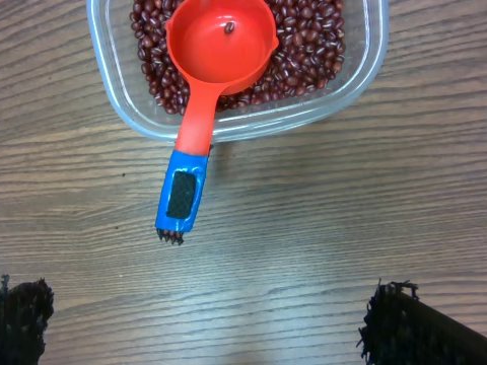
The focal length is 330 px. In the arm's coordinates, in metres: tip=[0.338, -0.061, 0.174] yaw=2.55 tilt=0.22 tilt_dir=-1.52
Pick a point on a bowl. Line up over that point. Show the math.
Bowl: pixel (257, 121)
Where the gripper would land: (243, 168)
Offset right in the image ≈ 0.010 m
Offset up in the image ≈ 0.043 m
Image right, in the arm's axes = (cos(yaw), sin(yaw)) = (cos(2.55), sin(2.55)) = (-0.830, 0.558)
Image up, in the arm's axes = (-sin(yaw), cos(yaw)) = (-0.558, -0.830)
Move = offset right * image right + offset up * image up = 0.010 * (-0.830, 0.558) + 0.043 * (-0.558, -0.830) = (-0.032, -0.030) m
Goal = tip + move = (0.338, -0.061) + (-0.032, -0.030) = (0.306, -0.091) m
Distance to move = sqrt((-0.032)^2 + (-0.030)^2) = 0.044 m
Lined up already (within 0.02 m)? 0.044 >= 0.02, so no
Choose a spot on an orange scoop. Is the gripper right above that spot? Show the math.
Orange scoop: pixel (222, 41)
Where the gripper would land: (243, 168)
Offset right in the image ≈ -0.013 m
Offset up in the image ≈ 0.090 m
Image right, in the arm's axes = (cos(yaw), sin(yaw)) = (cos(2.55), sin(2.55)) = (-0.830, 0.558)
Image up, in the arm's axes = (-sin(yaw), cos(yaw)) = (-0.558, -0.830)
Move = offset right * image right + offset up * image up = -0.013 * (-0.830, 0.558) + 0.090 * (-0.558, -0.830) = (-0.039, -0.082) m
Goal = tip + move = (0.338, -0.061) + (-0.039, -0.082) = (0.299, -0.143) m
Distance to move = sqrt((-0.039)^2 + (-0.082)^2) = 0.091 m
Lined up (within 0.02 m)? 0.091 >= 0.02, so no
